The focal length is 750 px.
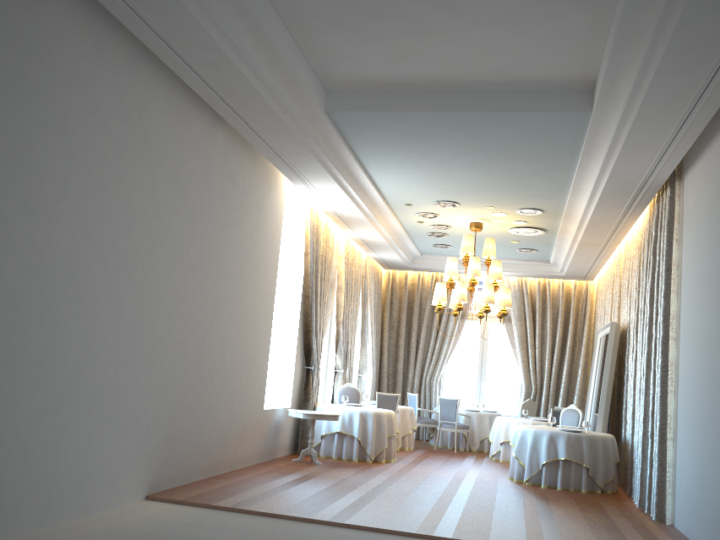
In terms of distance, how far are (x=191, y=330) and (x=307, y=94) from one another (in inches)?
113

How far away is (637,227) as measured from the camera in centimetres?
1213

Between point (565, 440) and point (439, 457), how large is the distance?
138 inches

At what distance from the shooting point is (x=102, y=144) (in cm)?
631

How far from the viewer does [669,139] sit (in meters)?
7.81

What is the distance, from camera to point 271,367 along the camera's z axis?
1234 cm

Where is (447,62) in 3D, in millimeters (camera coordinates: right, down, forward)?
(874, -2081, 7549)

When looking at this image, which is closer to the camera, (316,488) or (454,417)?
(316,488)

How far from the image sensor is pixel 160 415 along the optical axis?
763 cm

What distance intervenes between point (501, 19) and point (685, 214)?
3.93 m

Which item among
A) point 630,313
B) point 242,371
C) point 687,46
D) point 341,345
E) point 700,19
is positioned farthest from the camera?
point 341,345

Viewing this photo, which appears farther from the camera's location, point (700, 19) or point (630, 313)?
point (630, 313)

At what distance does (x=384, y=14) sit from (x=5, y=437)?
183 inches

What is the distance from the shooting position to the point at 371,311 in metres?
17.0

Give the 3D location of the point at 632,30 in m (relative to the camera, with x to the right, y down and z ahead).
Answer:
(2.15, -1.89, 6.01)

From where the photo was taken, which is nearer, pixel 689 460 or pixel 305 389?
pixel 689 460

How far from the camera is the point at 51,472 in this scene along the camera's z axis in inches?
230

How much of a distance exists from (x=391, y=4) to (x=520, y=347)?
12.4 m

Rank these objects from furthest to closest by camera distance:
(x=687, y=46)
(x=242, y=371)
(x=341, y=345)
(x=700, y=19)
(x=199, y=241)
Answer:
(x=341, y=345), (x=242, y=371), (x=199, y=241), (x=687, y=46), (x=700, y=19)

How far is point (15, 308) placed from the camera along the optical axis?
531cm

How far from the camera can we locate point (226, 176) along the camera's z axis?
29.6 ft

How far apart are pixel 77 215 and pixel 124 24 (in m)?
1.62

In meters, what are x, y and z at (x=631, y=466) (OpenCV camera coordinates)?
(3.99, 2.88, 11.12)
